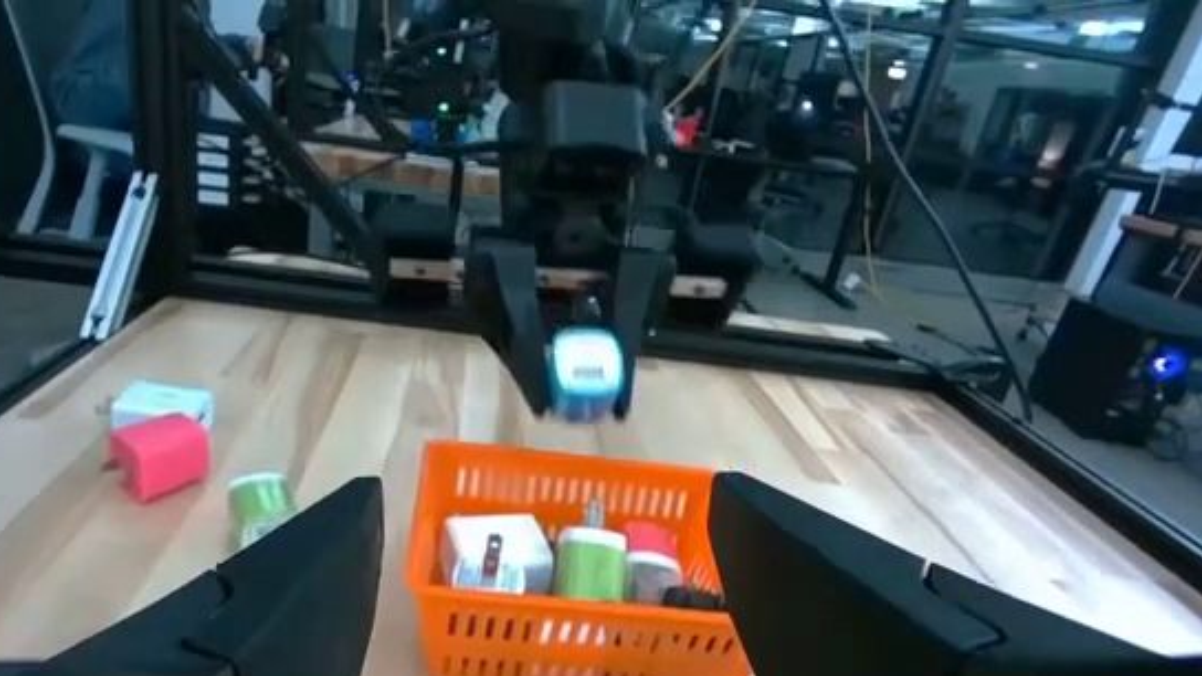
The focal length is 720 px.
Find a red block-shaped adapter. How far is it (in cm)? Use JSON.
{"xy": [157, 445], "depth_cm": 36.9}
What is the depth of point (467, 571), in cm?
30.4
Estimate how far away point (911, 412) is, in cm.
63.5
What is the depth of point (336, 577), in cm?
8.4
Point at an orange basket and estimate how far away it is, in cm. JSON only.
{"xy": [555, 643], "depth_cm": 27.7}
